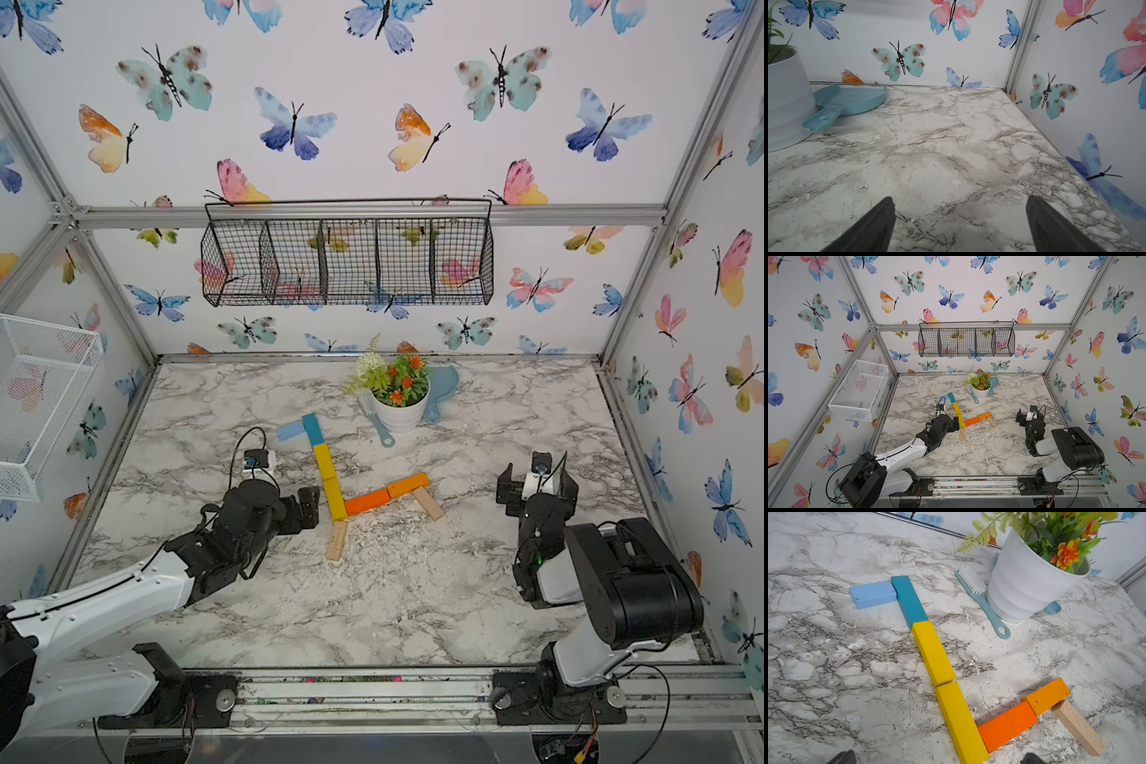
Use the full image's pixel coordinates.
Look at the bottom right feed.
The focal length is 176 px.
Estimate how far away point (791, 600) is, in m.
0.23
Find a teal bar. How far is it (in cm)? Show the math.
Position in the image: (908, 601)
Opposite edges: (898, 604), (917, 595)
Size in pixels = √((917 - 898)² + (604 - 595)²) = 21 px
Physical size ≈ 3.2 cm
Depth = focal length × physical size / size in pixels = 176 × 3.2 / 21 = 26.8 cm
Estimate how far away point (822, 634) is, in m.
0.22
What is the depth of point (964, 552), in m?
0.40
